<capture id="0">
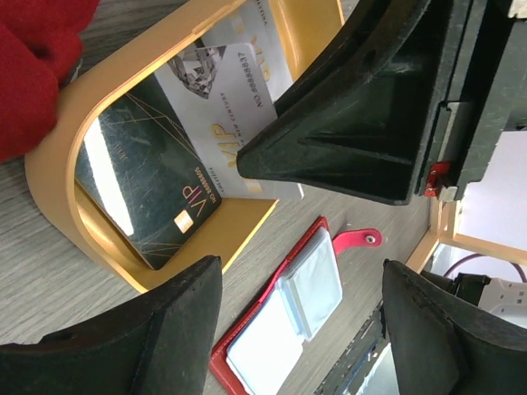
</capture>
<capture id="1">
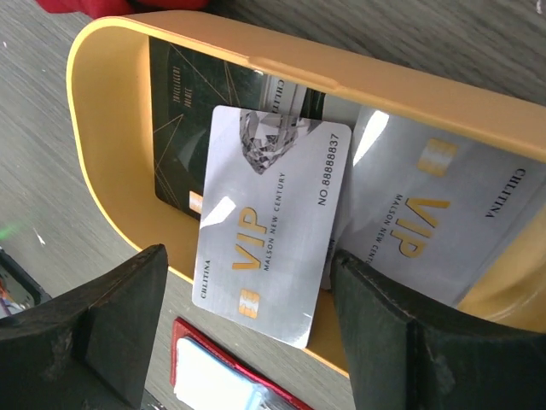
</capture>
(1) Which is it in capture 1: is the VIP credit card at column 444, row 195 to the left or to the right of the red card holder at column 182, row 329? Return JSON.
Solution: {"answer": "right"}
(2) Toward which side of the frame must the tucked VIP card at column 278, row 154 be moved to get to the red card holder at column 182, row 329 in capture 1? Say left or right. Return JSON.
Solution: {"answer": "left"}
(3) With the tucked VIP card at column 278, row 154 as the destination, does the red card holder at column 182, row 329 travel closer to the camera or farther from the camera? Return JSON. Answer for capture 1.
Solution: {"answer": "closer"}
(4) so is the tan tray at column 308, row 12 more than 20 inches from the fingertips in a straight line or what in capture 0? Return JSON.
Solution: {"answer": false}
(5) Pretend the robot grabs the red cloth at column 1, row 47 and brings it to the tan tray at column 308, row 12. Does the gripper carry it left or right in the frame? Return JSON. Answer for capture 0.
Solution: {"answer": "right"}
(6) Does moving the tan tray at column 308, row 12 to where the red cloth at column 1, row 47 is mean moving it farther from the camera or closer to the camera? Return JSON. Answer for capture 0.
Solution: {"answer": "closer"}
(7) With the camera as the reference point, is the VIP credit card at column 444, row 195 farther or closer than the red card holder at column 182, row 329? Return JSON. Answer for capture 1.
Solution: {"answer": "closer"}
